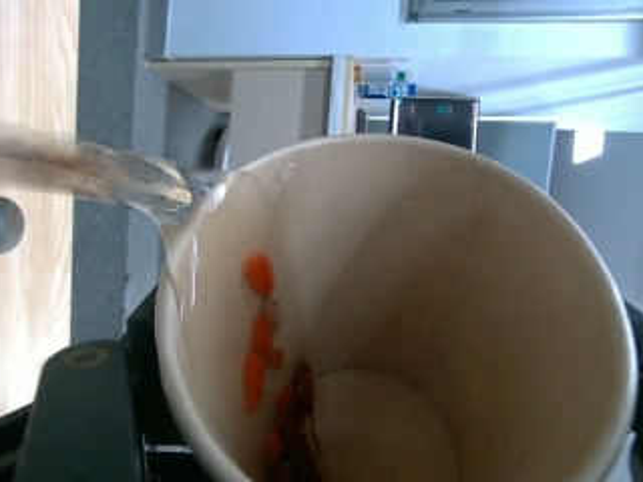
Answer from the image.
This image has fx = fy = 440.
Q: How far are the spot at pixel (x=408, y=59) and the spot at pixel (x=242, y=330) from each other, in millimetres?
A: The distance is about 1431 mm.
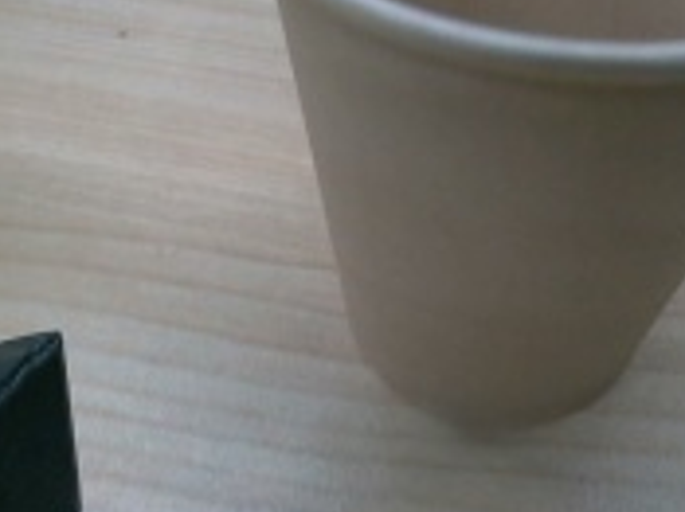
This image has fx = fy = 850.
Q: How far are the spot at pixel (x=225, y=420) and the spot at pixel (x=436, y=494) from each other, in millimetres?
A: The distance is about 38 mm.
